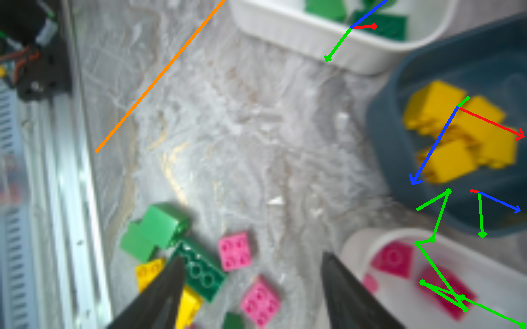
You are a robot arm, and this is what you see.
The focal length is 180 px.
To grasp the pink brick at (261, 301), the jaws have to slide right.
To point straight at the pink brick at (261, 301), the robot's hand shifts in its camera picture down.
